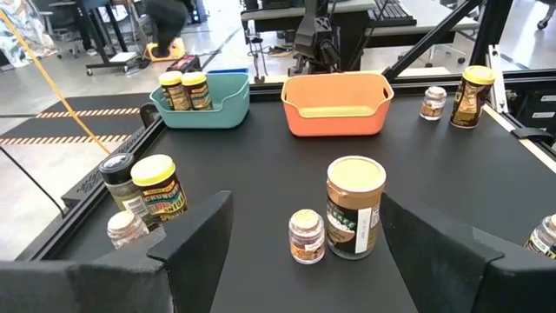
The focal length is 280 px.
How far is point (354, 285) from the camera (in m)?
0.311
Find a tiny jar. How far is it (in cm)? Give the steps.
Position in the image: (306, 221)
Endpoints: (305, 209), (308, 263)
Apparent size = sqrt((308 - 305)^2 + (263 - 209)^2) = 54 px
Real size: about 6.5 cm
Distance from the camera = focal length * real size / apparent size = 280 * 6.5 / 54 = 33.7 cm
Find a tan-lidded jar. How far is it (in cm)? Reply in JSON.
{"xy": [356, 181], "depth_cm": 28.3}
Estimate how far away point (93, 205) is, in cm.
43.8
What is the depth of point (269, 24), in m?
1.016
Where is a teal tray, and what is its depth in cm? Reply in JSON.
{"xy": [228, 85], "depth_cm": 68.9}
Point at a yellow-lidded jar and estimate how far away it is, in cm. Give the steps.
Position in the image: (153, 170)
Endpoints: (143, 196), (176, 178)
Apparent size = sqrt((176 - 143)^2 + (196 - 178)^2) = 38 px
Real size: about 4.5 cm
Distance from the camera = focal length * real size / apparent size = 280 * 4.5 / 38 = 33.2 cm
